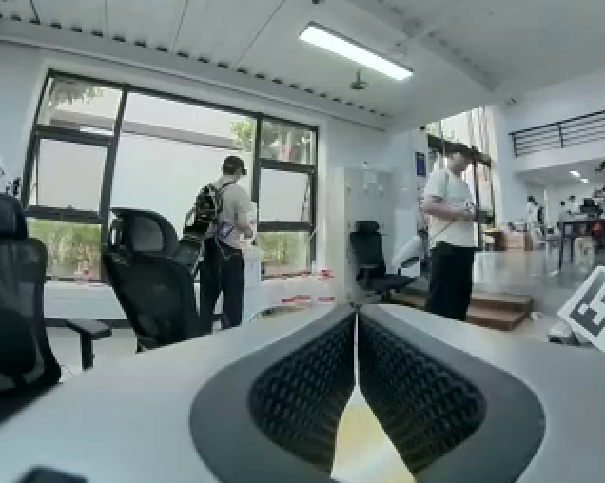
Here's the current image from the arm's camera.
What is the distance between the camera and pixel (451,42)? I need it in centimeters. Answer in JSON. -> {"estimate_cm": 233.4}
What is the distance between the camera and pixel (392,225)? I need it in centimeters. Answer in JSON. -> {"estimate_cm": 415.3}
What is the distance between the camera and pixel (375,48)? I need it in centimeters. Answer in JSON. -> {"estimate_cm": 264.5}
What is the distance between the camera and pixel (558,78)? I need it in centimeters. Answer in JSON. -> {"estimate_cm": 221.1}
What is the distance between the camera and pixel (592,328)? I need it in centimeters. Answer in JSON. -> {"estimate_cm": 15.5}
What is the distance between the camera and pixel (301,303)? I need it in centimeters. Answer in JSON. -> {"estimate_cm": 370.3}
